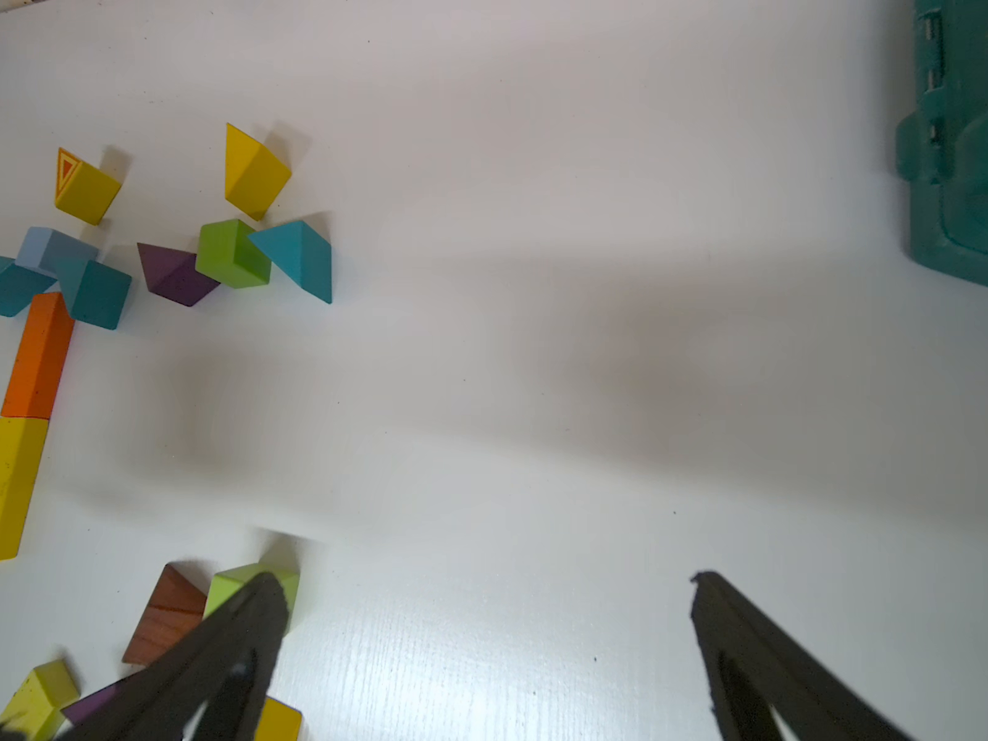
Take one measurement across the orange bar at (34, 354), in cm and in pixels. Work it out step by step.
Real size ≈ 3.3 cm
Endpoints: (19, 351), (63, 362)
Size in pixels = √((63 - 19)² + (362 - 351)²) = 45 px
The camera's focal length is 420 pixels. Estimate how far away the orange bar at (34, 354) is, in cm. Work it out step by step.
Depth = focal length · real size / size in pixels = 420 · 3.3 / 45 = 30.8 cm
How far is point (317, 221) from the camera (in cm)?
28.0
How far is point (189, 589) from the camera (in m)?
0.233
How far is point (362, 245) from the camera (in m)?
0.267
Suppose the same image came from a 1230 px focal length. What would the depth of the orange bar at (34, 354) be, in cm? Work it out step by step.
Depth = focal length · real size / size in pixels = 1230 · 3.3 / 45 = 90.2 cm
